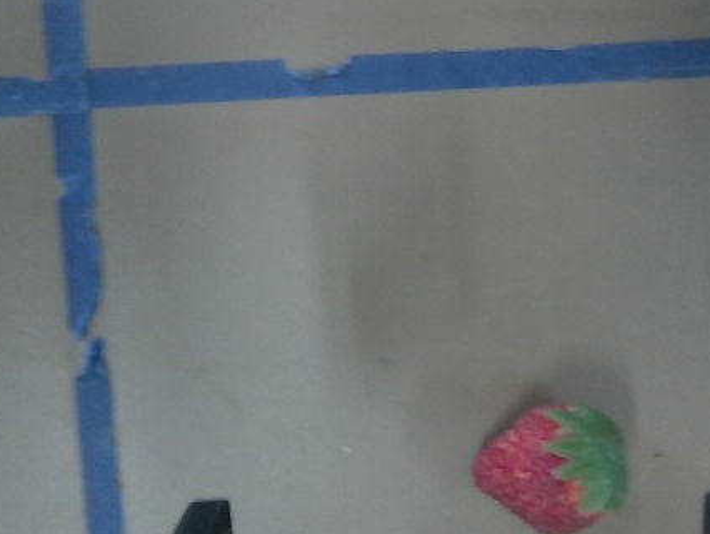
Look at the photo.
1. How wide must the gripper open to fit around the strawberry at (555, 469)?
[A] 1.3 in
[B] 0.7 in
A
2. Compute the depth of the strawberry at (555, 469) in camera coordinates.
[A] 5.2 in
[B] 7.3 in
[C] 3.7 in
B
